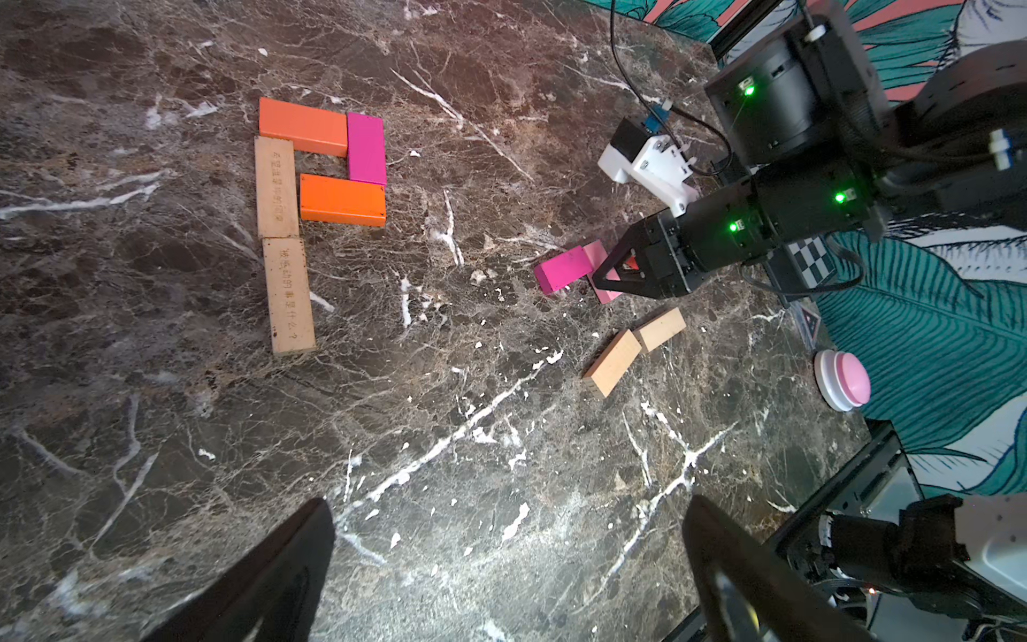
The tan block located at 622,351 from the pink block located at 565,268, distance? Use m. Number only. 0.098
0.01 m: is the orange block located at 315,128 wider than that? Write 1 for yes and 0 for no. 1
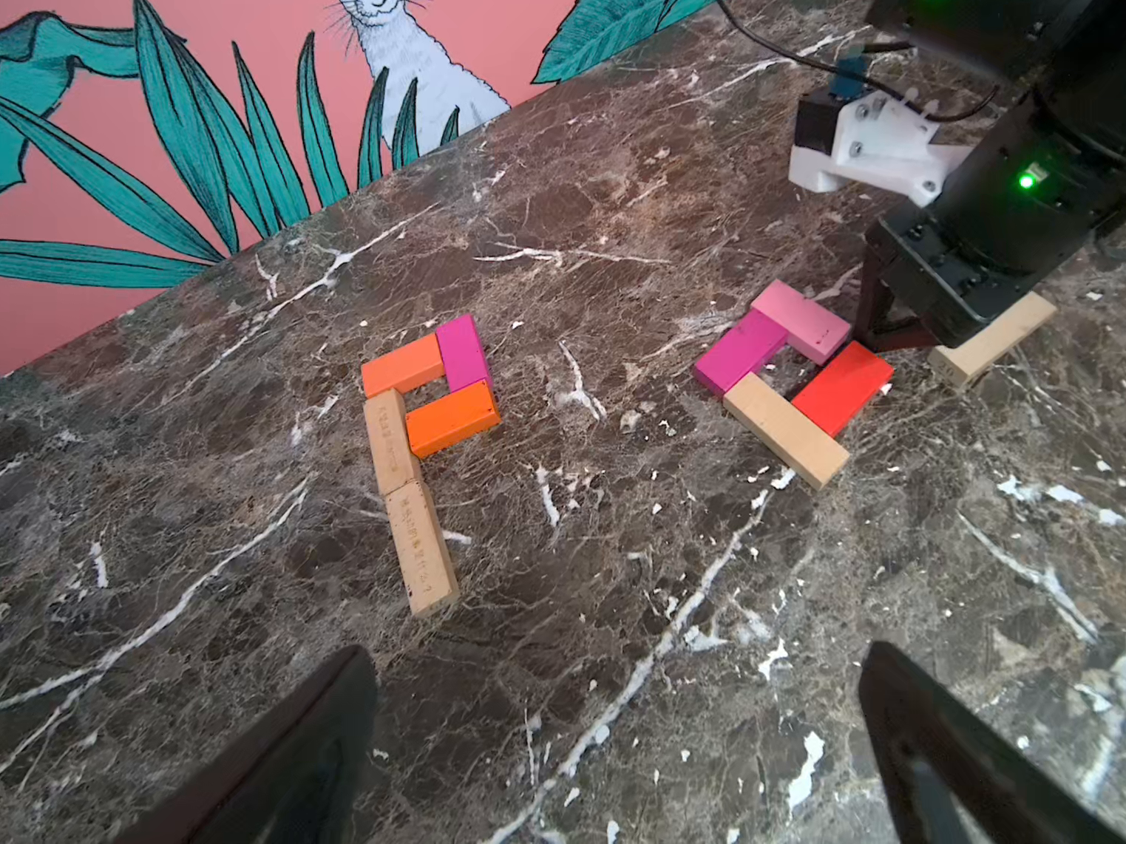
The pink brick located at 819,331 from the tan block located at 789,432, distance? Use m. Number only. 0.073
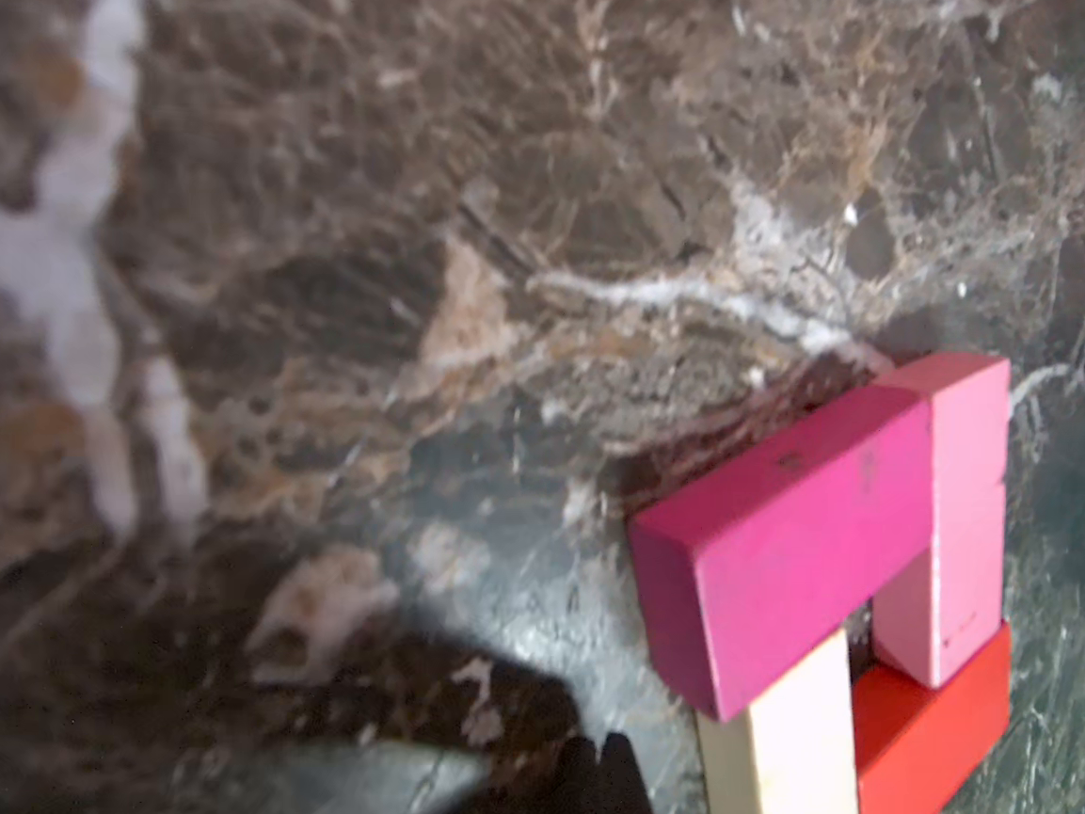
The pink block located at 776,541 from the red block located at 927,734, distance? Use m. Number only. 0.071
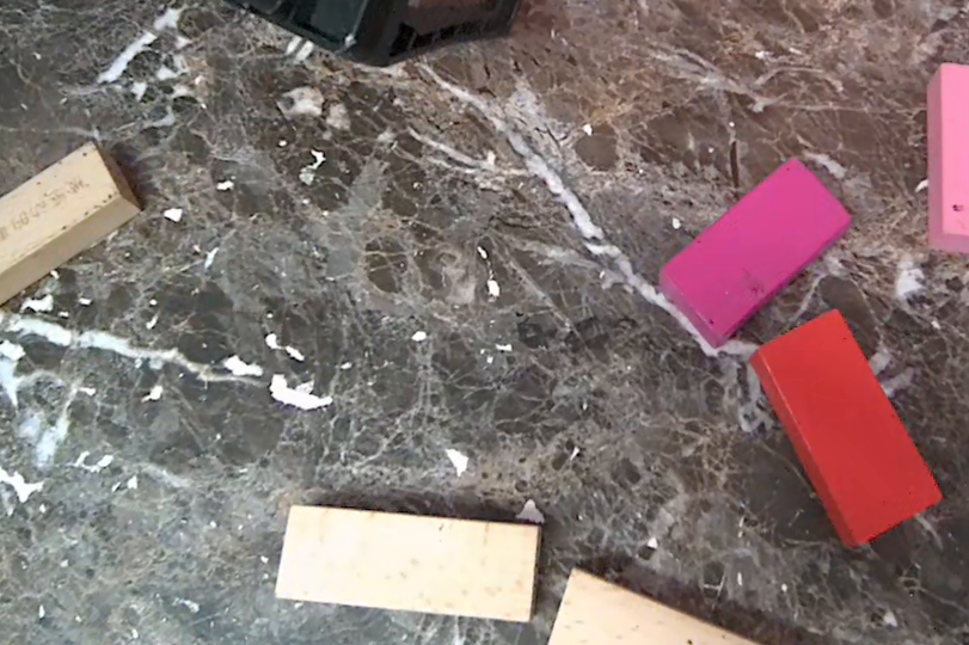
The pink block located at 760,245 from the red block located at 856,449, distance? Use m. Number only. 0.066
